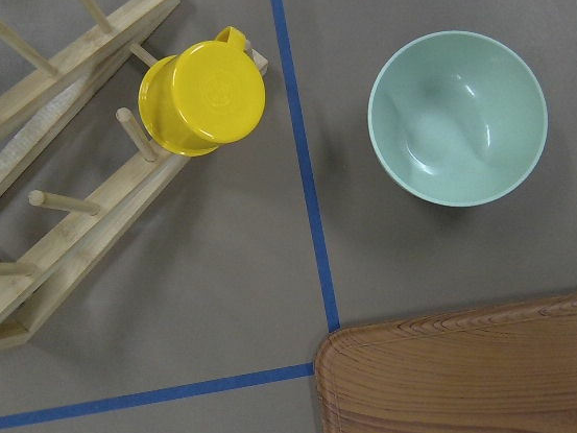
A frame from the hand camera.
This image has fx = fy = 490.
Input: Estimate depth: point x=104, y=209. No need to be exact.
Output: About 35 centimeters
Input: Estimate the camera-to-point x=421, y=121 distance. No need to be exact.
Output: About 41 centimeters
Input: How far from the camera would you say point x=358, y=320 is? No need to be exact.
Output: About 40 centimeters
